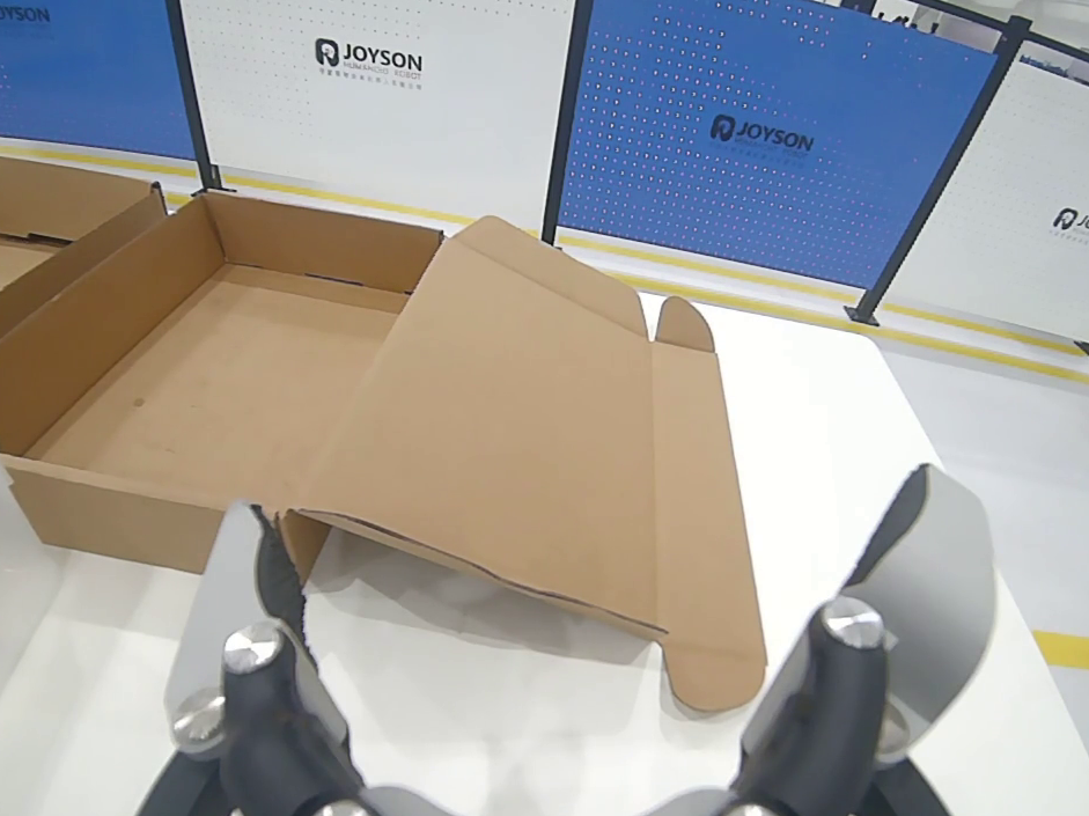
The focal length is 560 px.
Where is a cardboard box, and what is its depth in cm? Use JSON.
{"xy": [499, 423], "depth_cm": 34.6}
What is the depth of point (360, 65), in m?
2.018
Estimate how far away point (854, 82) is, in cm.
191.1
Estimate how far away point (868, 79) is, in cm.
189.7
